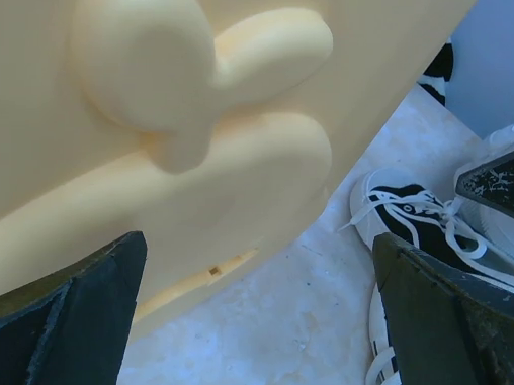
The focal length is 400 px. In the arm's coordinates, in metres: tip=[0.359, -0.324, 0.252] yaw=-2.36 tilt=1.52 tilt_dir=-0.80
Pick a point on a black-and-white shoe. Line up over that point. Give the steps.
Black-and-white shoe: at (390, 202)
Spot straight below the gripper: (202, 377)
Offset right in the image ≈ 0.174 m
Offset up in the image ≈ 0.167 m
Image right, in the arm's axes = (cos(yaw), sin(yaw)) = (cos(-2.36), sin(-2.36)) = (-0.710, -0.704)
Image up, in the arm's axes = (-sin(yaw), cos(yaw)) = (0.704, -0.710)
Move = offset right × image right + offset up × image up = 0.174 × (-0.710, -0.704) + 0.167 × (0.704, -0.710) = (-0.006, -0.241) m
Goal = tip + move = (0.359, -0.324) + (-0.006, -0.241) = (0.353, -0.565) m
Length of the move = √((-0.006)² + (-0.241)²) = 0.241 m
Lined up before the move (within 0.02 m)? 0.241 ≥ 0.02, so no
